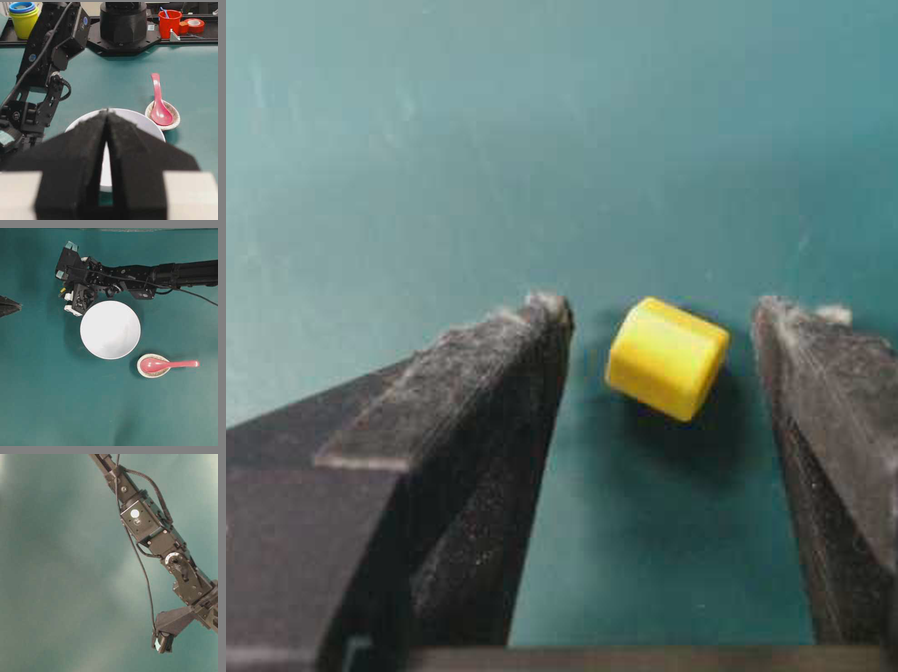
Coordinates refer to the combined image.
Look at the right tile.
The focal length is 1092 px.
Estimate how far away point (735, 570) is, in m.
0.171
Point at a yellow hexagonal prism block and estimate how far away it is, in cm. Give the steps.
Location: (667, 357)
Endpoints: (616, 334), (715, 382)
Apparent size = √((715 - 616)² + (382 - 334)²) = 110 px
Actual size ≈ 1.7 cm
Depth = focal length · actual size / apparent size = 1092 · 1.7 / 110 = 16.9 cm
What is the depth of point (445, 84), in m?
0.193
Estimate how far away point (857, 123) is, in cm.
18.8
